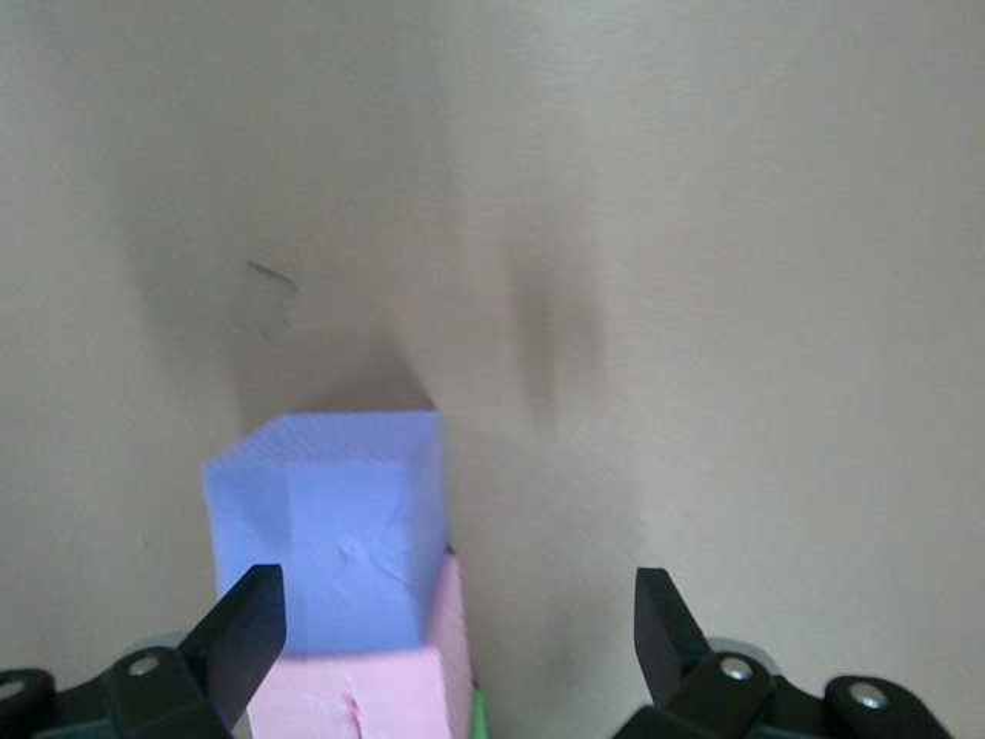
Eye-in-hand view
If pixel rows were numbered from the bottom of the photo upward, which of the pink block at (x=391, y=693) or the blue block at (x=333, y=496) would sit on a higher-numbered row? the blue block
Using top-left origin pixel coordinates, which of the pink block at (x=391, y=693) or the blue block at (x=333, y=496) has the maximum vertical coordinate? the pink block
